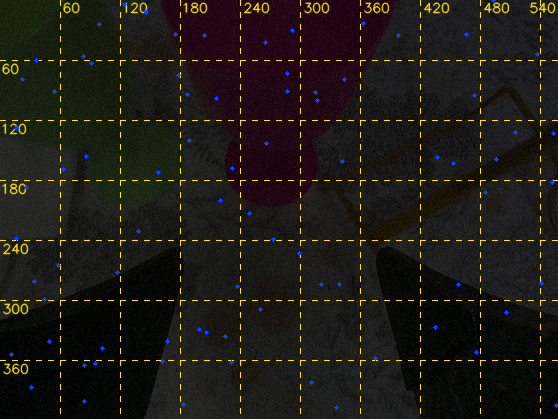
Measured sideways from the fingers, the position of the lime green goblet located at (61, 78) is three inches left.
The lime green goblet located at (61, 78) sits five inches from the camera.
